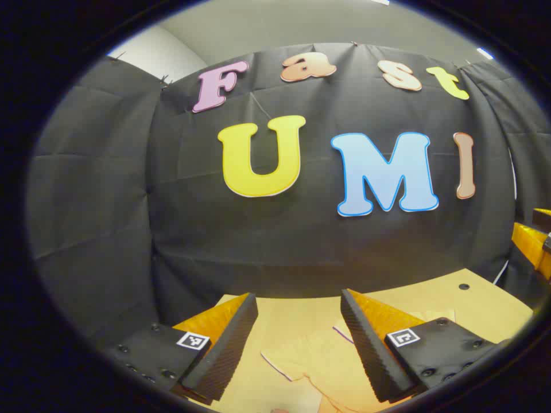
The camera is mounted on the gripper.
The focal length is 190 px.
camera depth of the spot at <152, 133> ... 85.7 centimetres
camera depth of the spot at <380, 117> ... 60.3 centimetres
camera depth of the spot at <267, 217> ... 69.6 centimetres
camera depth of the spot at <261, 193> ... 71.0 centimetres
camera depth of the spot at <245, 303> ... 12.3 centimetres
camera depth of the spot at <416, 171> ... 55.4 centimetres
